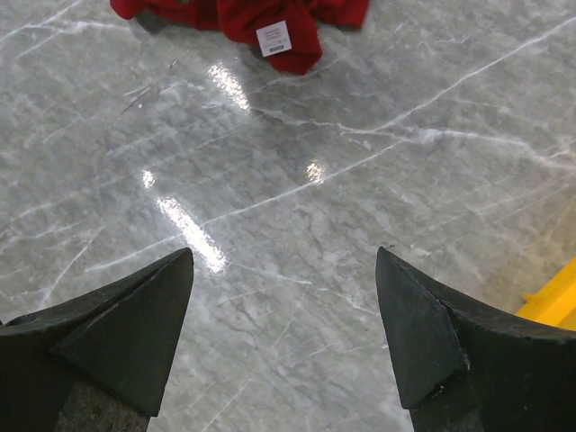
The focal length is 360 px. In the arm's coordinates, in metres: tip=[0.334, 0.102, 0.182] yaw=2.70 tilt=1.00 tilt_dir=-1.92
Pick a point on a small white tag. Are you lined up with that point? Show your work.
Small white tag: at (273, 36)
Where the gripper would land if lowered vertically: (317, 257)
Gap right in the picture ≈ -0.033 m
Gap up in the picture ≈ 0.185 m
Picture right, in the arm's axes = (cos(yaw), sin(yaw)) = (cos(2.70), sin(2.70)) = (-0.904, 0.427)
Picture up, in the arm's axes = (-sin(yaw), cos(yaw)) = (-0.427, -0.904)
Move = gap right × picture right + gap up × picture up = -0.033 × (-0.904, 0.427) + 0.185 × (-0.427, -0.904) = (-0.049, -0.181) m
Target = tip + move = (0.334, 0.102) + (-0.049, -0.181) = (0.285, -0.079) m
Distance to move = √((-0.049)² + (-0.181)²) = 0.188 m
Lined up (within 0.02 m)? 0.188 ≥ 0.02, so no
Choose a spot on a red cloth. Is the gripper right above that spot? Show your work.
Red cloth: at (238, 18)
Where the gripper would land if lowered vertically: (317, 257)
Gap right in the picture ≈ -0.061 m
Gap up in the picture ≈ 0.199 m
Picture right, in the arm's axes = (cos(yaw), sin(yaw)) = (cos(2.70), sin(2.70)) = (-0.904, 0.427)
Picture up, in the arm's axes = (-sin(yaw), cos(yaw)) = (-0.427, -0.904)
Move = gap right × picture right + gap up × picture up = -0.061 × (-0.904, 0.427) + 0.199 × (-0.427, -0.904) = (-0.030, -0.206) m
Target = tip + move = (0.334, 0.102) + (-0.030, -0.206) = (0.304, -0.104) m
Distance to move = √((-0.030)² + (-0.206)²) = 0.208 m
Lined up (within 0.02 m)? 0.208 ≥ 0.02, so no
